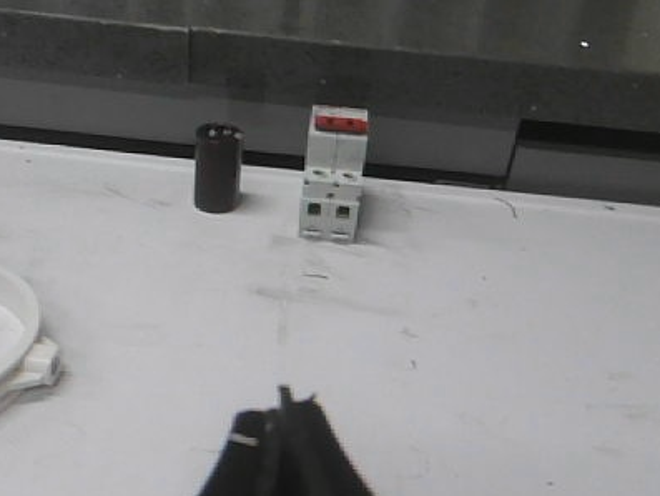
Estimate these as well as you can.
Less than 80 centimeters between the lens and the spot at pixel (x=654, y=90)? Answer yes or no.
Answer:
yes
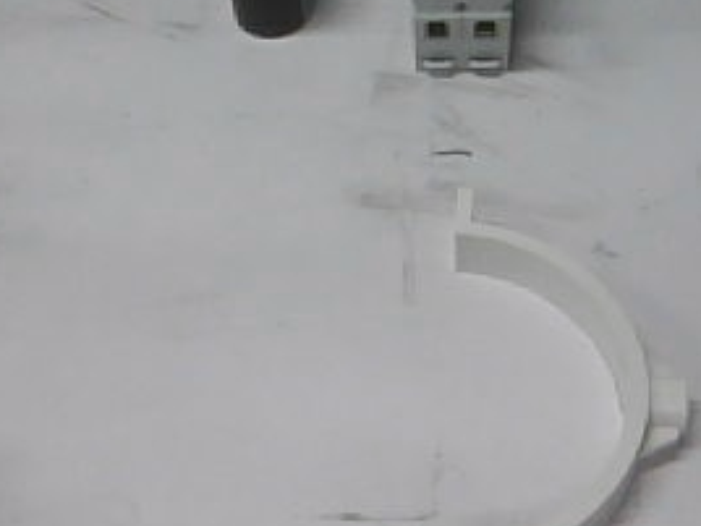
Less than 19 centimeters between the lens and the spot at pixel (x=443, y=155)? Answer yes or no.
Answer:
no
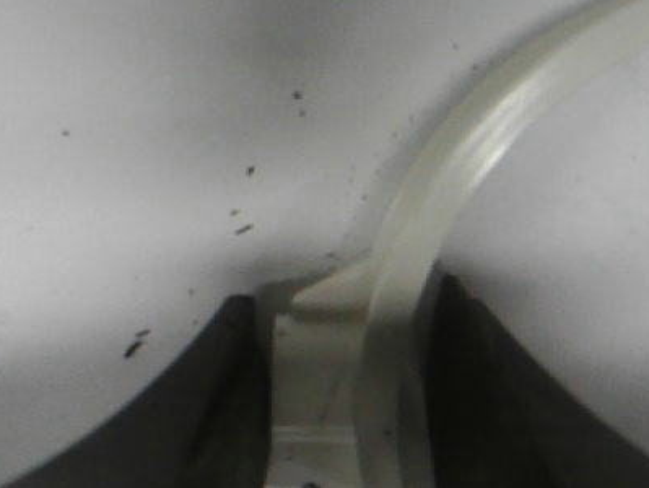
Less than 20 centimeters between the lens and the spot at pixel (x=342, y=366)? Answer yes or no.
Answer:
yes
